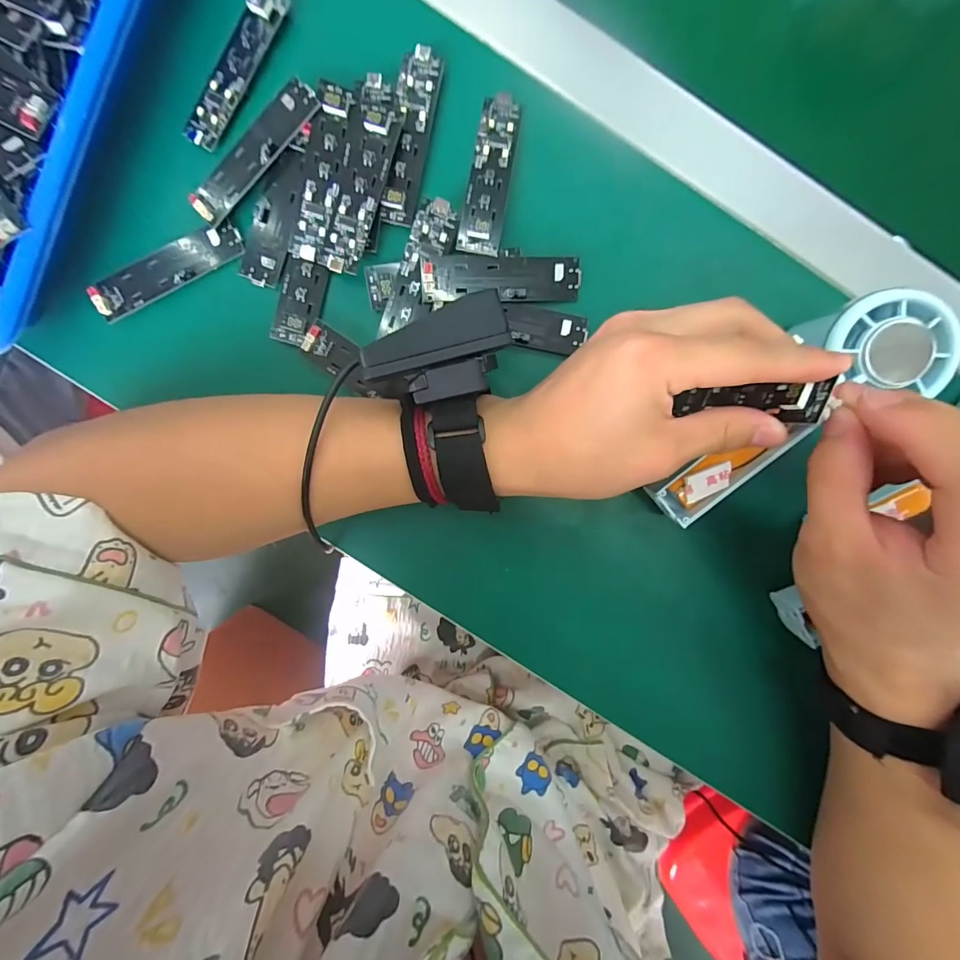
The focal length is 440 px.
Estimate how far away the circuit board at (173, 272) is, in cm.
25.6
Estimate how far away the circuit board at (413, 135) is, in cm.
24.9
